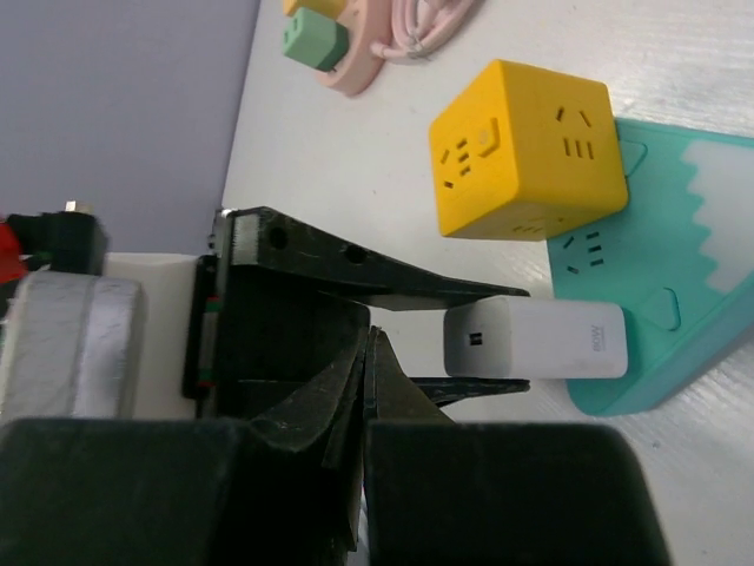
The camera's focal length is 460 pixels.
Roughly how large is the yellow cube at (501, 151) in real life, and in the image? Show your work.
Real size ≈ 7.9 cm
Edges: (433, 158), (617, 140)
Size in pixels = √((617 − 433)² + (158 − 140)²) = 185 px
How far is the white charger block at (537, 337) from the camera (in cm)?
18.7
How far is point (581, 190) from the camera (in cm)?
18.2
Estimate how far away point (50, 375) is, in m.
0.10
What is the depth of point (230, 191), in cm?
74.2
